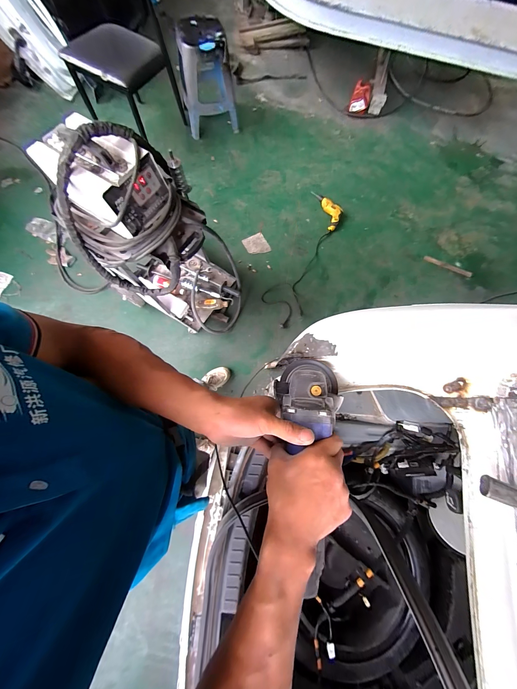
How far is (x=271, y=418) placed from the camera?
0.959 ft

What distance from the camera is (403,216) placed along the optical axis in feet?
5.921

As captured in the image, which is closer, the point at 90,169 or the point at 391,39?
the point at 90,169

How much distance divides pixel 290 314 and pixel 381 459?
92.2 cm

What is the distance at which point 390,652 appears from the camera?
0.714m

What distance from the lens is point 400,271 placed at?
5.283ft

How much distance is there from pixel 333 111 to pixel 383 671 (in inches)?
128.15

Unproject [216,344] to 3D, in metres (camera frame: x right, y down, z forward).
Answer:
(-0.260, 0.003, 1.460)

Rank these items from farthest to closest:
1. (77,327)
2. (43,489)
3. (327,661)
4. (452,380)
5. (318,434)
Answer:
(327,661) → (452,380) → (77,327) → (318,434) → (43,489)

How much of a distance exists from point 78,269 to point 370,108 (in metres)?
2.619

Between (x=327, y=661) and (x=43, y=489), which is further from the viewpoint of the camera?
(x=327, y=661)

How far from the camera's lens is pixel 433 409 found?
70.0 cm

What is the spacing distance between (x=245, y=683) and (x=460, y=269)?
222.4cm

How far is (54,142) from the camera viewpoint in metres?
0.772

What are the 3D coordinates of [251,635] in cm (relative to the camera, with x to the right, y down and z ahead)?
(-0.6, 26.5, 21.6)

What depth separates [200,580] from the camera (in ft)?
2.453

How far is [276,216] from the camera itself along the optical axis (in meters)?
1.724

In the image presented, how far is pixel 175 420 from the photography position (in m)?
0.324

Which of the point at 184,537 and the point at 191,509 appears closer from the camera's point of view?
the point at 191,509

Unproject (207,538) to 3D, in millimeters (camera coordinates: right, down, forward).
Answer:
(-167, 636, 778)

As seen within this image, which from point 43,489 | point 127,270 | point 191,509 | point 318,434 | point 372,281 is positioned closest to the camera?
point 43,489

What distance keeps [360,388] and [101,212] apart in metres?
1.025

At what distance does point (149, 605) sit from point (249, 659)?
140.7cm
